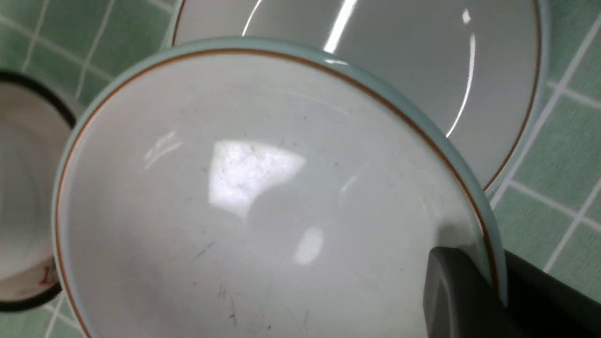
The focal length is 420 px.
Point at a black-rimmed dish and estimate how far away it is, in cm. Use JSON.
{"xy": [19, 188], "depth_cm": 17.6}
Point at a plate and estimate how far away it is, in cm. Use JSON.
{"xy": [399, 61], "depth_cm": 20.0}
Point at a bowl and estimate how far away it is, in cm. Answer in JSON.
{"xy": [263, 196], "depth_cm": 12.6}
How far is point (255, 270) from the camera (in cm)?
13.4
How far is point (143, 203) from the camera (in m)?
0.133
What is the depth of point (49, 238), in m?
0.196
